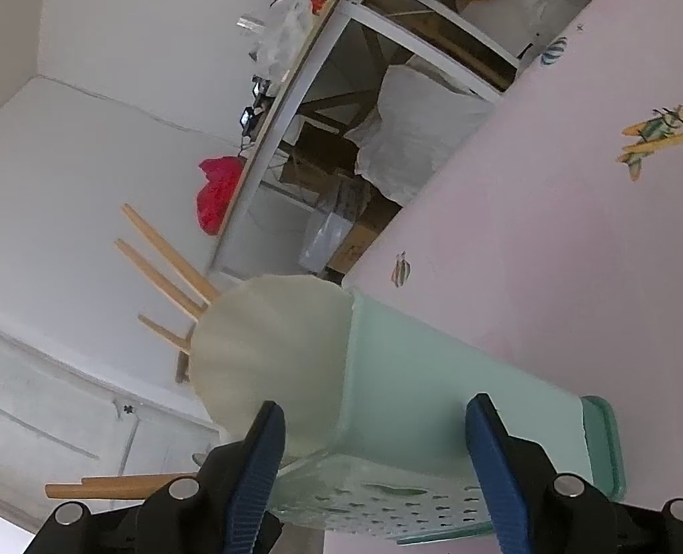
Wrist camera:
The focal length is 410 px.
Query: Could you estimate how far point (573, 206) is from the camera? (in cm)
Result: 24.3 centimeters.
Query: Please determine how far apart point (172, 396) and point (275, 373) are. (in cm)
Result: 185.6 centimeters.
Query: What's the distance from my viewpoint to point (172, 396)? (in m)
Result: 1.736 meters.
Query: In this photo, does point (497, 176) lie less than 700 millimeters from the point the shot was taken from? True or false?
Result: True.
